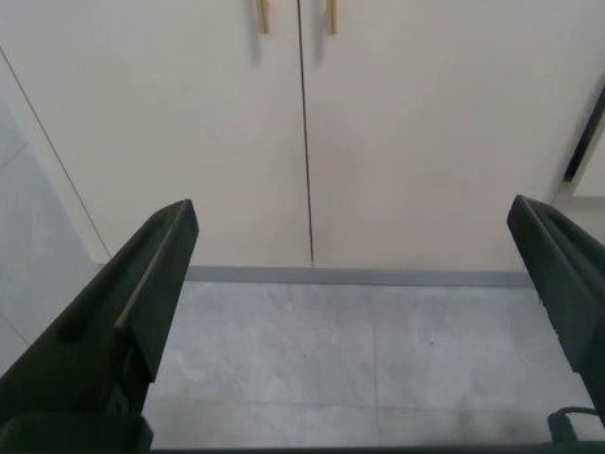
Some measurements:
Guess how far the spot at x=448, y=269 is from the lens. I'd say 84.5 centimeters.
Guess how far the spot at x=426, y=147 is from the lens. I'd say 64.9 centimeters.
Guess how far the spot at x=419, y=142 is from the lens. I'd say 64.5 centimeters.
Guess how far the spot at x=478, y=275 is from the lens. I'd say 90.9 centimeters.
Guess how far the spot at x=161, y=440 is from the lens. I'd say 74.5 centimeters.
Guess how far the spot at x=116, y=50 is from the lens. I'd say 57.7 centimeters.
